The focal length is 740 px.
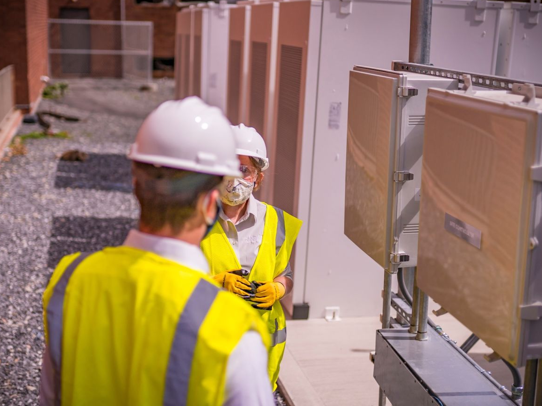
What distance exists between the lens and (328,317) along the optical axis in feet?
20.2

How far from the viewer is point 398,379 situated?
3.29 metres

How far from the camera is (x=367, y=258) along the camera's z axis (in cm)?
607

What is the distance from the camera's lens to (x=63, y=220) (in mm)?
9102

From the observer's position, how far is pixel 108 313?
1.79 m

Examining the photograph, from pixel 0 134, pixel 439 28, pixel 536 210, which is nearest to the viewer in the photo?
pixel 536 210

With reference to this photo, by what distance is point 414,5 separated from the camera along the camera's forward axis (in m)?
3.80

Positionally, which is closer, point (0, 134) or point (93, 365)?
point (93, 365)

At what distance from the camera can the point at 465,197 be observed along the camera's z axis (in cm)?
247

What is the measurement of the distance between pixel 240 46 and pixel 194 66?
151 inches

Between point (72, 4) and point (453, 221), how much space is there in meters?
29.0

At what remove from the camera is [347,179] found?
381 cm

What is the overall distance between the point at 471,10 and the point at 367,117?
2832 mm

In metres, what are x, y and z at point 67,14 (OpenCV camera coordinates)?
(-7.94, -7.40, 29.32)

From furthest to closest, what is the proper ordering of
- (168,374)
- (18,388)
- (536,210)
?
(18,388) → (536,210) → (168,374)

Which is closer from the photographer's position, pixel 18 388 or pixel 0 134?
pixel 18 388

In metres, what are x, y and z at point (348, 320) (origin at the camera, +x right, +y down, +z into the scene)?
(0.65, 0.98, 6.17)

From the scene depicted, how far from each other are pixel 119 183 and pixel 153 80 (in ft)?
63.5

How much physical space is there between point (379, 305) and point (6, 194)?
6.03 meters

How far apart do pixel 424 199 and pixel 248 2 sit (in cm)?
580

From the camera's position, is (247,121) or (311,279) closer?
(311,279)

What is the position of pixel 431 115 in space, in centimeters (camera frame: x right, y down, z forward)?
(59, -32, 271)

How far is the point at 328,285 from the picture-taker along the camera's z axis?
20.0ft
